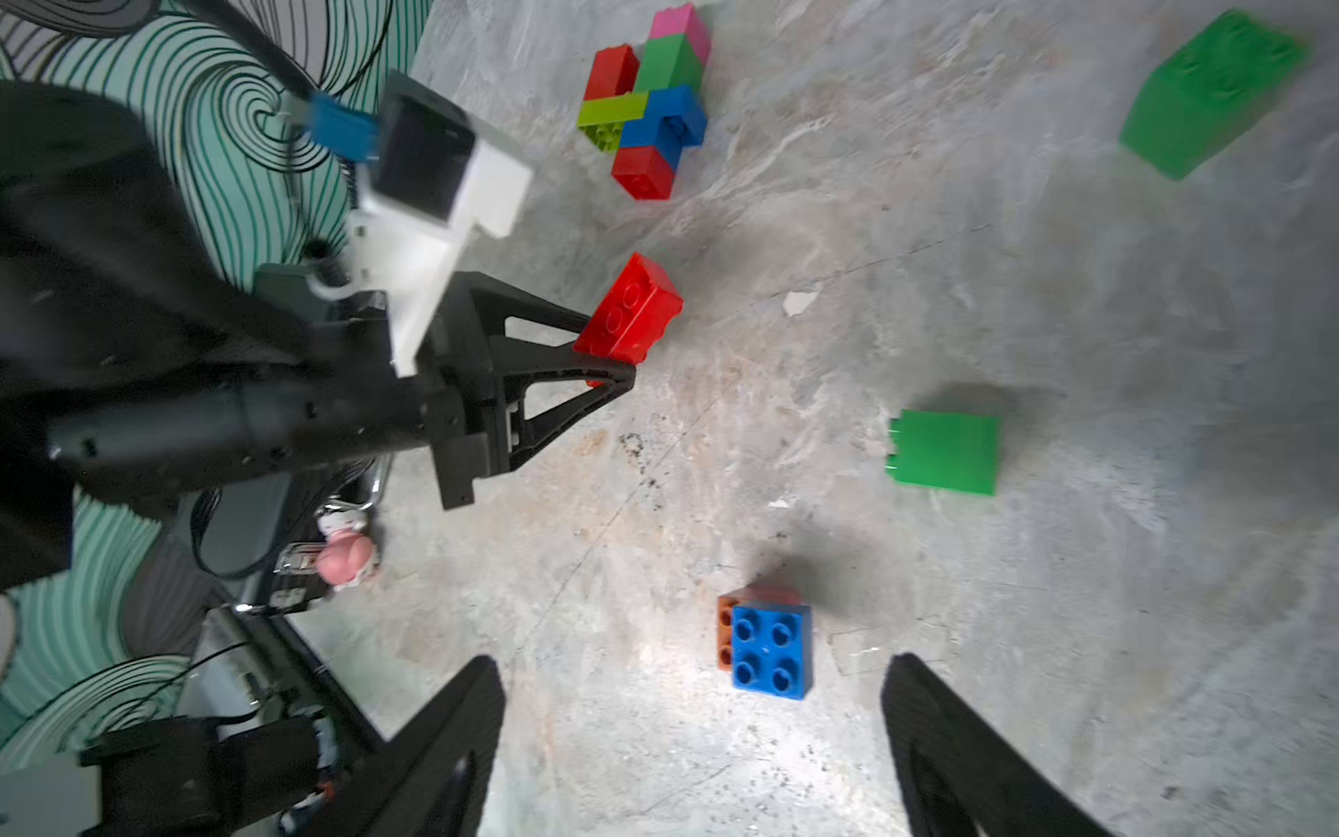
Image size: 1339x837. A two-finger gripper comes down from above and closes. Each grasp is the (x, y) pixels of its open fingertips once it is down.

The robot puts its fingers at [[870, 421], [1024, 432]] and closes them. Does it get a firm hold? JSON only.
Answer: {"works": true}

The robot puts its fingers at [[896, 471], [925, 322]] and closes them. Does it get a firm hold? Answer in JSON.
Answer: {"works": false, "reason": "finger_hits_object"}

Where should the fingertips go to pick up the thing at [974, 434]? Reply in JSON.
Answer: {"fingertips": [[935, 516], [943, 400]]}

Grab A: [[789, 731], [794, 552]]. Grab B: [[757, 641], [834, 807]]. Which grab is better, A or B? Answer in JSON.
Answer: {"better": "A", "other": "finger_hits_object"}

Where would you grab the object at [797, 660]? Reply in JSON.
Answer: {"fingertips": [[744, 570], [817, 719]]}

